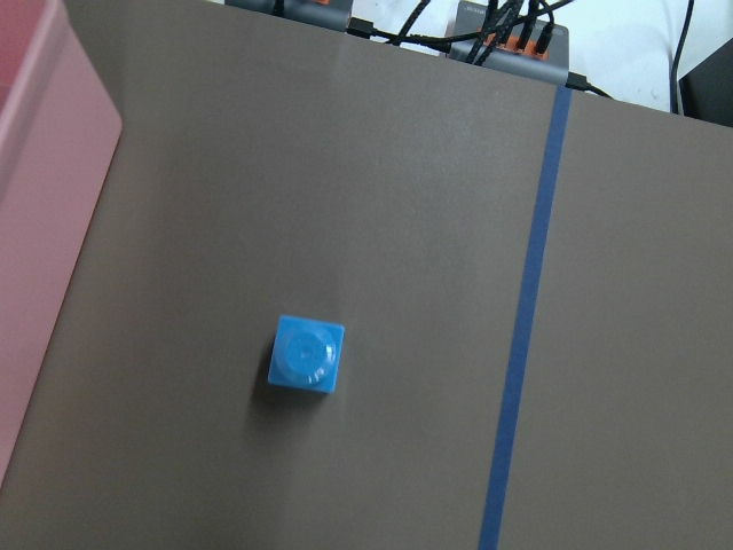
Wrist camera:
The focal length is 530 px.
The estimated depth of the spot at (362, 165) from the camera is 30.4 cm.
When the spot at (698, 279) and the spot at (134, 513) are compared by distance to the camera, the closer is the spot at (134, 513).
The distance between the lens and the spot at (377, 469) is 27.6 cm.
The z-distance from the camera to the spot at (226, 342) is 28.0 cm.
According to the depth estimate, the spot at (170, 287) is 28.2 cm from the camera.
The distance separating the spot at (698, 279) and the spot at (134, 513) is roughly 33.5 cm.
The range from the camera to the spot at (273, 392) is 27.8 cm.
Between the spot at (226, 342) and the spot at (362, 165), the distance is 12.4 cm.
